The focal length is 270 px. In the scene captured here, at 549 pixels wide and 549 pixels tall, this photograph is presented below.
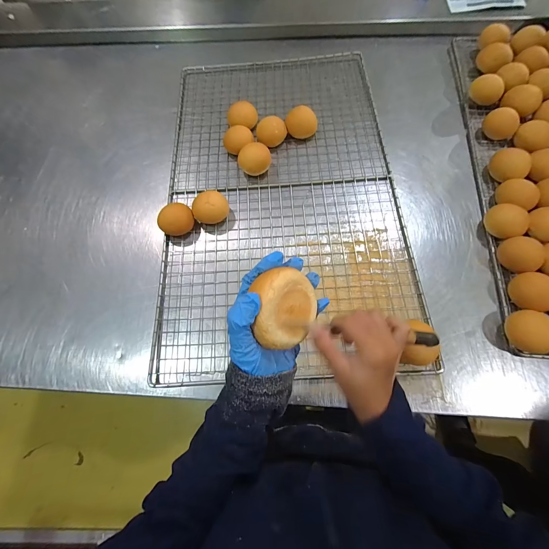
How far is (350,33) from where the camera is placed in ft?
2.987

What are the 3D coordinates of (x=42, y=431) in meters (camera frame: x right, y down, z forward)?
(-1.097, 0.742, 1.267)

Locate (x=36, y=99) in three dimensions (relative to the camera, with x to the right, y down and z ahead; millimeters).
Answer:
(-703, -518, 793)

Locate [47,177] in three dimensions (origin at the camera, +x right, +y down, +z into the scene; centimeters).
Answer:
(-59.7, -25.6, 70.7)

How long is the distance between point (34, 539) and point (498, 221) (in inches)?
78.10

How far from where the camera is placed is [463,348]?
19.80 inches

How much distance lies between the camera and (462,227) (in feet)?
1.927

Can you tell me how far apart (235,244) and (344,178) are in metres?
0.307

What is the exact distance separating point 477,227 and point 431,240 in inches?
4.11

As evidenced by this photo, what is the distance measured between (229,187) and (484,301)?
0.603 m

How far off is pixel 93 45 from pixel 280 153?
732 mm

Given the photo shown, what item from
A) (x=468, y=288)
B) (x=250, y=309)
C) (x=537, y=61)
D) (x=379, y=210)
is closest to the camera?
(x=250, y=309)

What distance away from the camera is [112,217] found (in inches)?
25.22

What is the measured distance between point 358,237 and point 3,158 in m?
0.977

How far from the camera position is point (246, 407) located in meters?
0.259

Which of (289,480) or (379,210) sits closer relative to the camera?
(289,480)

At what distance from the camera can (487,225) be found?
575 millimetres

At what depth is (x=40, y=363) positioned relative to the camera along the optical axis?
0.537 m

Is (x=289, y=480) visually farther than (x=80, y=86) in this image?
No

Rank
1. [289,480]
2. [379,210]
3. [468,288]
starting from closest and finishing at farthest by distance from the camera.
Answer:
[289,480]
[468,288]
[379,210]

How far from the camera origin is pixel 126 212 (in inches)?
25.32

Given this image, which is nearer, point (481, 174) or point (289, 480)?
point (289, 480)

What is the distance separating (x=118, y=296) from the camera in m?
0.578
